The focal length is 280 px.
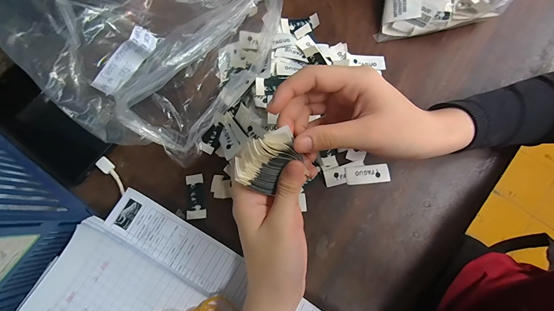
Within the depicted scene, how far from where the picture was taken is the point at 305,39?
12.92 inches

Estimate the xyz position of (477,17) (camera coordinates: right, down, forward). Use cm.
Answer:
(22.9, -15.8, 31.3)

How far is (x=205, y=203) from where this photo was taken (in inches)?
11.58

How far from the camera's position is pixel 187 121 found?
312mm

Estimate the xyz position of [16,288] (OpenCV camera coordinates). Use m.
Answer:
(-0.227, 0.116, 0.240)

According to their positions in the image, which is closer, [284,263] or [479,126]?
[284,263]

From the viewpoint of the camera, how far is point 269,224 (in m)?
0.21

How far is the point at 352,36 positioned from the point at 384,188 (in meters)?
0.19

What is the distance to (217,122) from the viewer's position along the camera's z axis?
305 mm

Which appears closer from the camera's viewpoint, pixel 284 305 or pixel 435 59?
pixel 284 305

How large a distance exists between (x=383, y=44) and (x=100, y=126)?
0.33 m

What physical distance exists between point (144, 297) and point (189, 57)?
0.22 m

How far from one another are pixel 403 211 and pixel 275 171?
0.532 feet

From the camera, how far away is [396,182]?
29.6cm

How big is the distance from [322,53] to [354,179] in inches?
6.09

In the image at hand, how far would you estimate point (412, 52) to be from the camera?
32.3 centimetres

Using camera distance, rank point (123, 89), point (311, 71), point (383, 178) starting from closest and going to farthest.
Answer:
point (311, 71), point (123, 89), point (383, 178)

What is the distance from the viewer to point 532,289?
10.88 inches

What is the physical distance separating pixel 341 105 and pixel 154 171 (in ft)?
0.70

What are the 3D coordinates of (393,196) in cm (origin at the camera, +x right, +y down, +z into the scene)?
(12.4, 4.4, 29.4)

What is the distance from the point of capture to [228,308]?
249 millimetres

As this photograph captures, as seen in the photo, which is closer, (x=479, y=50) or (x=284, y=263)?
(x=284, y=263)

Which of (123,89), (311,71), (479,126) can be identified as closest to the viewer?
(311,71)
